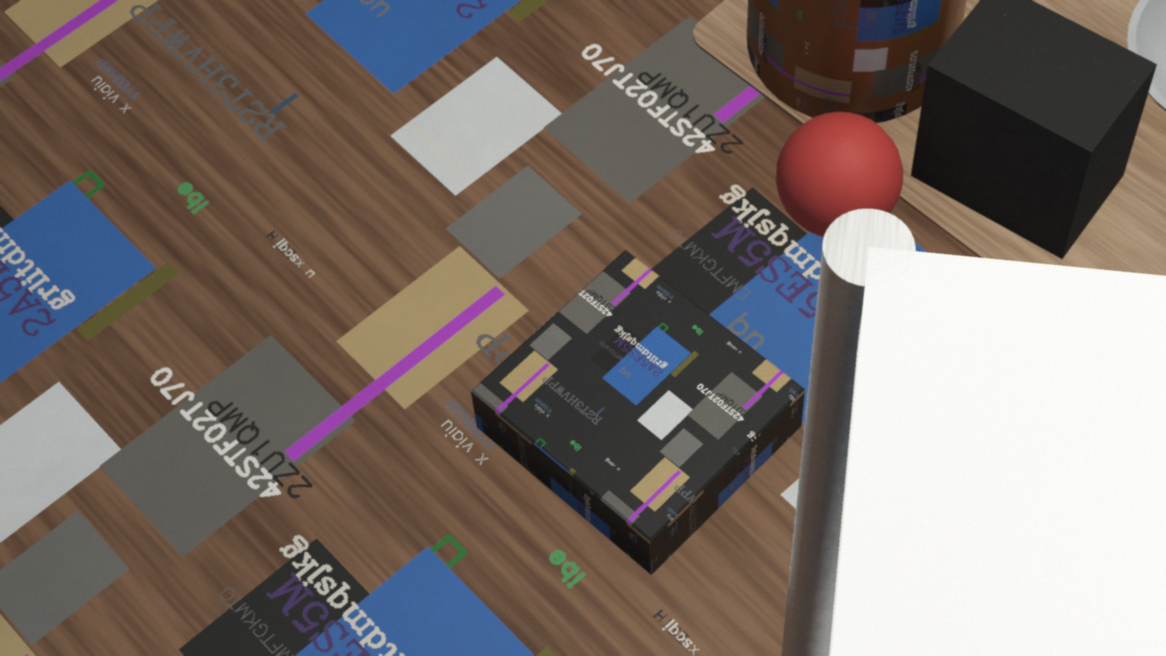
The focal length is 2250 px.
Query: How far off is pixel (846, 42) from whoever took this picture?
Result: 786 mm
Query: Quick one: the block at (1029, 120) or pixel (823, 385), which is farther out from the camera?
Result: The block at (1029, 120)
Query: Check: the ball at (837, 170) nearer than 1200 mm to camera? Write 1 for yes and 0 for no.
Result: 1
